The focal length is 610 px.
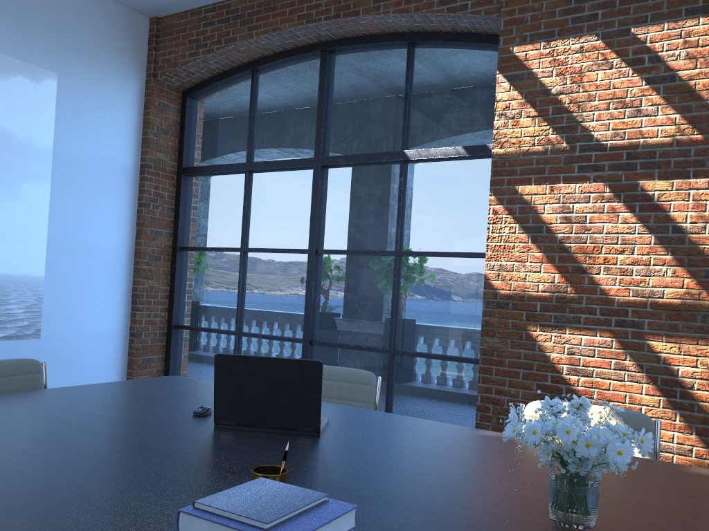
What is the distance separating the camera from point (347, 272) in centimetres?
547

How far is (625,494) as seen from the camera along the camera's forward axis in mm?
1744

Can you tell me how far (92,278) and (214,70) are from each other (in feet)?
7.85

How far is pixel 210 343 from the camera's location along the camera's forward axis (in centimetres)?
630

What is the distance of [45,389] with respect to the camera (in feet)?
9.12

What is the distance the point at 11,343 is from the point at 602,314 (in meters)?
4.69

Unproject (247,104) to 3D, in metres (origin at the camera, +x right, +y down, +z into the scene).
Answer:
(-1.07, -1.86, 6.16)

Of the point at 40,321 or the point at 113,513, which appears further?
the point at 40,321

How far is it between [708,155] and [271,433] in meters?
3.08

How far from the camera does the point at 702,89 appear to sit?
3654 mm

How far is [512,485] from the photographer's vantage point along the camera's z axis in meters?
1.77

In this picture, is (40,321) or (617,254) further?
(40,321)

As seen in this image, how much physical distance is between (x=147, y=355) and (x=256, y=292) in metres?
1.38

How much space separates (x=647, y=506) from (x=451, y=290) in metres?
3.35

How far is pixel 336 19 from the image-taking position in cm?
510

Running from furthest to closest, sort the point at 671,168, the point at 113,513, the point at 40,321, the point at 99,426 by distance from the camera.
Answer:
the point at 40,321 > the point at 671,168 > the point at 99,426 > the point at 113,513

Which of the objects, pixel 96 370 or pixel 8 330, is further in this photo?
pixel 96 370

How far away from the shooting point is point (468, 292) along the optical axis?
16.0ft

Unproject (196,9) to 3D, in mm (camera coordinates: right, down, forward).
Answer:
(-1525, -2720, 5938)

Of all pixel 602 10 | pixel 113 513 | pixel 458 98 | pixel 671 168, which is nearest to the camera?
pixel 113 513

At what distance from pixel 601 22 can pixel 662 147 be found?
3.06 ft

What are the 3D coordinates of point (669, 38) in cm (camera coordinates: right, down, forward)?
(193, -154, 376)

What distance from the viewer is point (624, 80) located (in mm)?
3880
